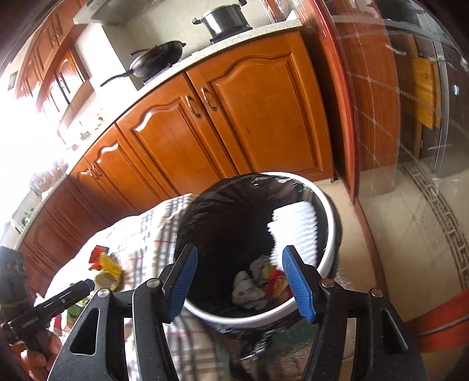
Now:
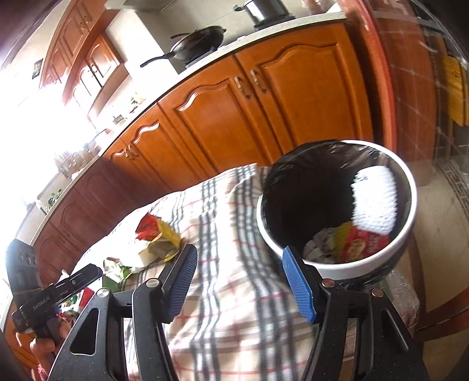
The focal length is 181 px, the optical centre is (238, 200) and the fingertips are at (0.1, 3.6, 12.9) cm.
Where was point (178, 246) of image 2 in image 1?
[119, 279]
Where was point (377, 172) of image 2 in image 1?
[295, 209]
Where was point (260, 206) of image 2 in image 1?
[176, 247]
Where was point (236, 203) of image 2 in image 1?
[161, 241]
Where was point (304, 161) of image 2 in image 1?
[225, 196]
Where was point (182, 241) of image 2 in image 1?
[123, 273]
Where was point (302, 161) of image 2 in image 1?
[223, 197]
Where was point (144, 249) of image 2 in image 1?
[94, 279]
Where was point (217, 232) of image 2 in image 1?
[146, 268]
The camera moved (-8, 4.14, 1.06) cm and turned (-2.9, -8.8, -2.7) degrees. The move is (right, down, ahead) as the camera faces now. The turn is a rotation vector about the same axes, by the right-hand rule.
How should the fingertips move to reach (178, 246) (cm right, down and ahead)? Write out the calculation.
Match in image 1: (119, 279)
Lens distortion: too large to triangulate
Depth ≈ 26.4 cm
Right of the camera ≈ -9.3 cm
Down from the camera ≈ 7.2 cm
Offset = (right, down, depth) - fingertips = (-9.3, 7.2, 26.4) - (0.1, 3.6, 12.9) = (-9.4, 3.6, 13.5) cm
Is that point where the fingertips would close? no
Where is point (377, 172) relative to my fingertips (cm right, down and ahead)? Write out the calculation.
Match in image 1: (295, 209)
Lens distortion: too large to triangulate
Depth ≈ 17.4 cm
Right of the camera ≈ 17.3 cm
Down from the camera ≈ -3.5 cm
Offset = (right, down, depth) - fingertips = (17.3, -3.5, 17.4) - (0.1, 3.6, 12.9) = (17.2, -7.1, 4.5) cm
Is that point where the fingertips would close? no
